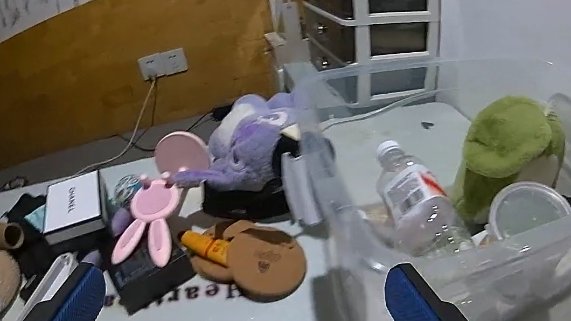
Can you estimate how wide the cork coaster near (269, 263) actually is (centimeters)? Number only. 9.2
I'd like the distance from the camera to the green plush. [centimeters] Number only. 25.4
